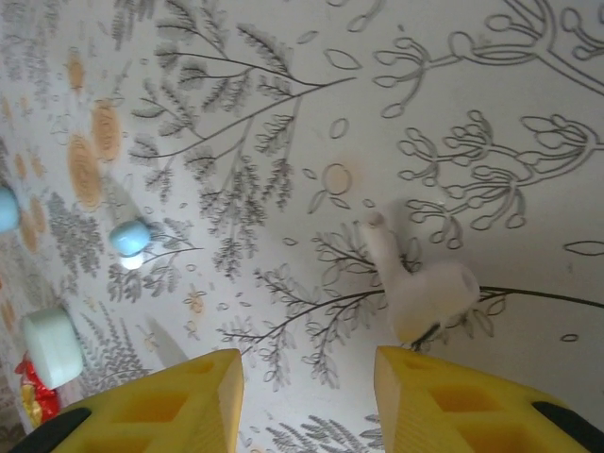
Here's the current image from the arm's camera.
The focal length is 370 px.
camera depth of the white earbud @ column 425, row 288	9.3 centimetres.
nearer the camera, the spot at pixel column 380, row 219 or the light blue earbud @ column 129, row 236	The spot at pixel column 380, row 219.
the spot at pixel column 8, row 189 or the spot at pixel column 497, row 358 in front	The spot at pixel column 497, row 358.
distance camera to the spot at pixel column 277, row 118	11.2 centimetres.
